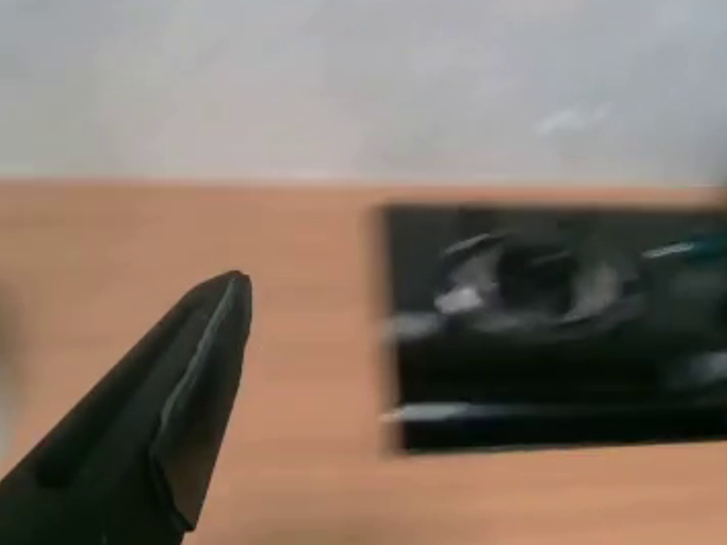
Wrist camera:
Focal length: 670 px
Guess how far the surface at (x=162, y=234) is from the lens. Tell me briefly. -> Close to 0.750 m.
Guess how far the surface at (x=685, y=349) is from the lens. Tell me briefly. -> Close to 0.588 m.
Guess how far the hob at (x=685, y=339) is from the lens. Tell me briefly. -> Close to 0.601 m.
Guess how far the surface at (x=486, y=388) is from the lens. Tell me briefly. -> Close to 0.555 m.
